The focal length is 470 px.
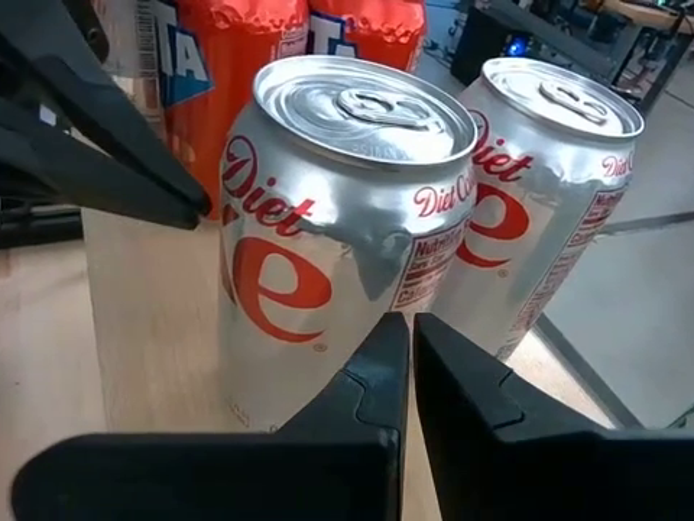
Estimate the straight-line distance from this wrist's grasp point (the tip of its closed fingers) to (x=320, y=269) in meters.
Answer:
0.03

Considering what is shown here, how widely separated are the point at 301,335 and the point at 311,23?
0.514 feet

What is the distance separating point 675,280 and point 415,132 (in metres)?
2.47

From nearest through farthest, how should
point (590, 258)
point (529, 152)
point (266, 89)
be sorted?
point (266, 89), point (529, 152), point (590, 258)

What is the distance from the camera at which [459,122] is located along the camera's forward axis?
116 millimetres

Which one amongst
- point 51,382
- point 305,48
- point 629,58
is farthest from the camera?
point 629,58

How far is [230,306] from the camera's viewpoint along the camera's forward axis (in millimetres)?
132

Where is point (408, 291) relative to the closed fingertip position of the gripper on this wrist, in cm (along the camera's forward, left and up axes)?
(0.8, 0.2, 1.0)

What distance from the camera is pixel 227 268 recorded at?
0.12 m

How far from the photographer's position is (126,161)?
126 millimetres

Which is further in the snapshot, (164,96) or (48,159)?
(164,96)

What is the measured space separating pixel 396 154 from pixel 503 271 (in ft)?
0.25

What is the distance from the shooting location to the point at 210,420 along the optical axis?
175 millimetres

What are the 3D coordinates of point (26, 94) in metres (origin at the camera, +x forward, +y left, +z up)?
(0.138, 0.092, 0.047)

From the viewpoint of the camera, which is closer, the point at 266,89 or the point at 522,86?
the point at 266,89

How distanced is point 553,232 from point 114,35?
22.7 centimetres

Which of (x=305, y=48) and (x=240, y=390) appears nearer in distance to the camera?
(x=240, y=390)

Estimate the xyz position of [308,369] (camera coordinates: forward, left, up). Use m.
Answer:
(0.134, 0.011, -0.031)

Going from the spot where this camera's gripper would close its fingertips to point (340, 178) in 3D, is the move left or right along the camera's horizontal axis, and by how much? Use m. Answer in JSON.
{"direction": "left", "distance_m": 0.018}

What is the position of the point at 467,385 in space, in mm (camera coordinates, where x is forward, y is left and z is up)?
(69, -18, -19)

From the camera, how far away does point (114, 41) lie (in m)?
0.24

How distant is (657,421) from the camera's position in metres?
1.45

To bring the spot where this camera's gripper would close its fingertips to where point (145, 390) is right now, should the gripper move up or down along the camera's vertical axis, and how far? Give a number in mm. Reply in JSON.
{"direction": "down", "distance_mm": 31}

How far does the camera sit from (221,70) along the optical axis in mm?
193

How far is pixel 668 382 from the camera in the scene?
5.211 ft

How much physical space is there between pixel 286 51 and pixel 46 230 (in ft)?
1.04

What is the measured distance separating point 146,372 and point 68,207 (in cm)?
30.9
